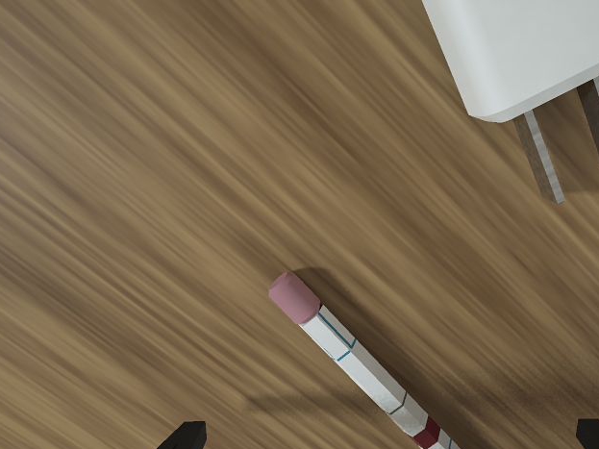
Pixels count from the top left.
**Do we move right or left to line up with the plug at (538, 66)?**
right

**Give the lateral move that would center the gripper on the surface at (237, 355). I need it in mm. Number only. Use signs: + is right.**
-34

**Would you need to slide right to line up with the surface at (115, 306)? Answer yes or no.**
No.

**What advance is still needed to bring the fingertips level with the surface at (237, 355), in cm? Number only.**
0.8

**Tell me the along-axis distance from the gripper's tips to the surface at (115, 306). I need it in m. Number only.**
0.007

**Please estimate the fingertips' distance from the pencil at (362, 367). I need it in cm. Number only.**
1.5

